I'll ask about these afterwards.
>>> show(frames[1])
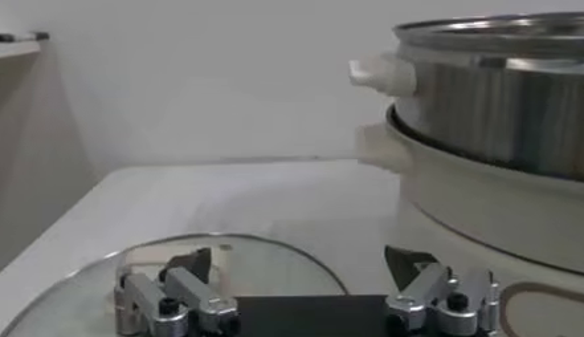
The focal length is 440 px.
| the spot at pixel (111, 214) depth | 54.9 cm |
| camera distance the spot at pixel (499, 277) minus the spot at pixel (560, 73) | 5.7 cm |
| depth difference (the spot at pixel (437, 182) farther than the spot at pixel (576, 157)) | 7.0 cm |
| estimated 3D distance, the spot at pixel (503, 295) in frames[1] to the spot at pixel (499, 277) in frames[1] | 1.1 cm |
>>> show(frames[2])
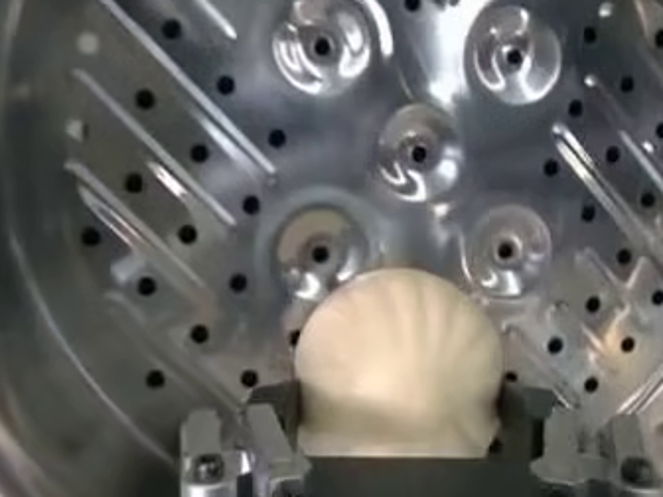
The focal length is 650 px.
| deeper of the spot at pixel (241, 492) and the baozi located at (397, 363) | The baozi located at (397, 363) |
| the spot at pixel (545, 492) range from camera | 14.6 cm |
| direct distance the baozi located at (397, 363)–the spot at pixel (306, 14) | 12.2 cm |
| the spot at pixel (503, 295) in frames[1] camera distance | 27.9 cm |
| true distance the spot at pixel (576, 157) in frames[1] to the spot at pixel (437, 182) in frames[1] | 8.7 cm |
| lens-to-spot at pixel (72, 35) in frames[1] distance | 64.0 cm |
